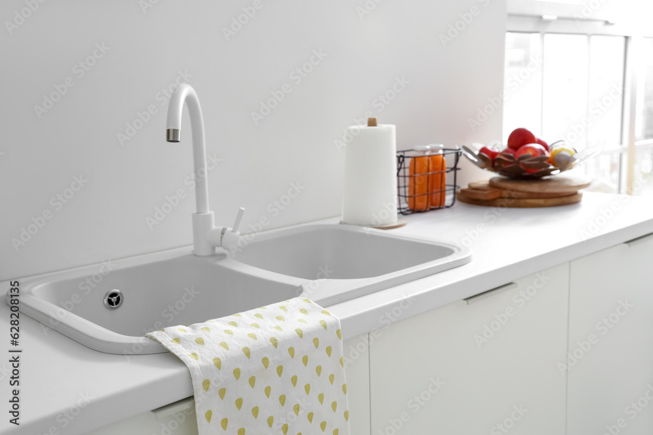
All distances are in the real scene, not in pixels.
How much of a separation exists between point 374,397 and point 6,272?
2.41ft

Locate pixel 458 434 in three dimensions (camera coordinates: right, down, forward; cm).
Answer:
(25, 41, 116)

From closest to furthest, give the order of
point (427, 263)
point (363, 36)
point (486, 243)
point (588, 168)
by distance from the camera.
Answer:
point (427, 263)
point (486, 243)
point (363, 36)
point (588, 168)

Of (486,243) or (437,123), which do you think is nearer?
(486,243)

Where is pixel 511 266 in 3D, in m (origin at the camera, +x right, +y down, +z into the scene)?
(0.36, 0.09, 1.19)

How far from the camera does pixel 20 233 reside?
119 cm

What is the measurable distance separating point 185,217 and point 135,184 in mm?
144

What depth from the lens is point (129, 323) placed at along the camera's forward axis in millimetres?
1237

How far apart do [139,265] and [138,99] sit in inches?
13.9

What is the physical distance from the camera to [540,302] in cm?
129

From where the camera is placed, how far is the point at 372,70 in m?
1.75

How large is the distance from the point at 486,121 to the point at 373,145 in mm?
815

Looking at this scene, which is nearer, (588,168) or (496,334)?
(496,334)

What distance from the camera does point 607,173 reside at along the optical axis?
9.30 feet

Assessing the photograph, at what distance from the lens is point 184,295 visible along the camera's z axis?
51.2 inches

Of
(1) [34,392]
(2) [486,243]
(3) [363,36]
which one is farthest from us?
(3) [363,36]

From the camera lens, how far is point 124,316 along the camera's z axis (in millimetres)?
1231

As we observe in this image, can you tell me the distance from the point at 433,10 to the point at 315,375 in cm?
138

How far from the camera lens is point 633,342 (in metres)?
1.60

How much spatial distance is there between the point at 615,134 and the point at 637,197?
3.88 ft

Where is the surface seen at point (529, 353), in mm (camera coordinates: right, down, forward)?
(427, 286, 1292)

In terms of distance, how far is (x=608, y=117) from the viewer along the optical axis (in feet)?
9.21

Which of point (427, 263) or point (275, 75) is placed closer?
point (427, 263)
